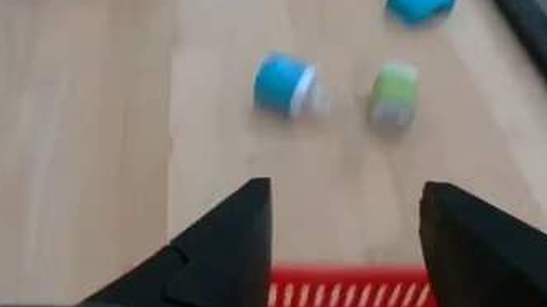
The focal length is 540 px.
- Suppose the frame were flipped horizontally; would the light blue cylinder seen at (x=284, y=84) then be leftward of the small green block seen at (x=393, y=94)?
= no
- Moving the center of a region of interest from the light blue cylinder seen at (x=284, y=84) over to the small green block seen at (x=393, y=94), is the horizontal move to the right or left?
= right
